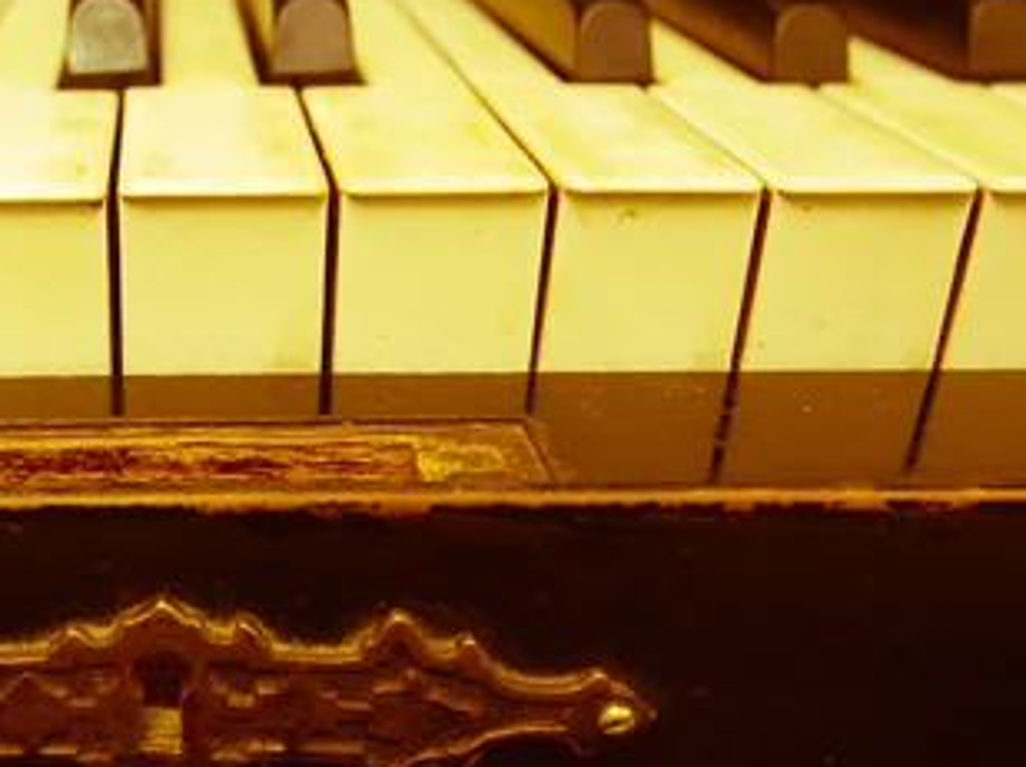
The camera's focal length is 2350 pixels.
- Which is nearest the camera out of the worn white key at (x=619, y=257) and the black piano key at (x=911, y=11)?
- the worn white key
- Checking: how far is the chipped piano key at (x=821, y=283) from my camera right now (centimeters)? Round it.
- around 26 cm
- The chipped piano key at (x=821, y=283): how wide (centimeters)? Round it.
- around 2 cm
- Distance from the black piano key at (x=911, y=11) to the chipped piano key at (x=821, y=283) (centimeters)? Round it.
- around 8 cm
